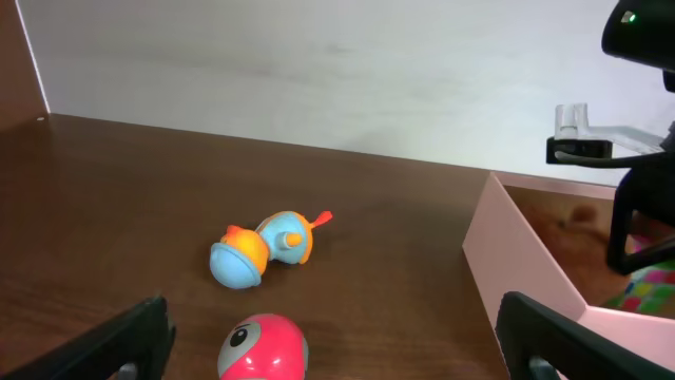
> From which side should air be blown at the brown plush to move it toward the photo's middle, right or left?
right
> Would the horizontal pixel coordinate of the centre be smaller than that of the brown plush?
yes
> From the camera's view, which side of the gripper, left or right, is the same side the blue-and-orange toy is on?
left
